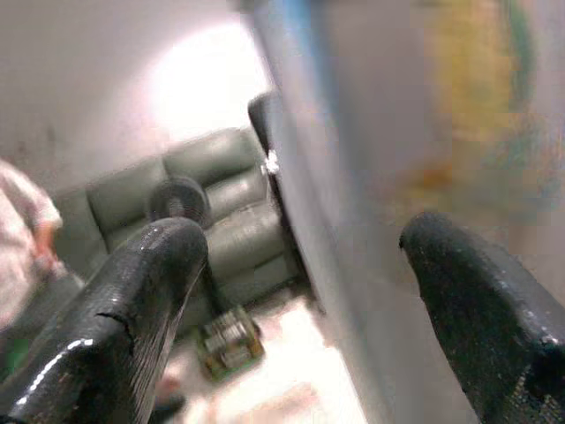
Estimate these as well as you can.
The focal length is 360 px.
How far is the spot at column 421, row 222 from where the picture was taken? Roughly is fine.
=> approx. 9 centimeters
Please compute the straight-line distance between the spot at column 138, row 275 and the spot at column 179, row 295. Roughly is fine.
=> approx. 2 centimeters
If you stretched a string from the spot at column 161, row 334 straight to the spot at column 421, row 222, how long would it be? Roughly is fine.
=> approx. 7 centimeters
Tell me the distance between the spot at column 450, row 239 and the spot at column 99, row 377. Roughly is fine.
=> approx. 7 centimeters
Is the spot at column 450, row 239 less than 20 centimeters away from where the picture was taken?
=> yes
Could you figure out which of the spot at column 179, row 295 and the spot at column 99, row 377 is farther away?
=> the spot at column 179, row 295
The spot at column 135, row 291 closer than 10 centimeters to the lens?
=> yes
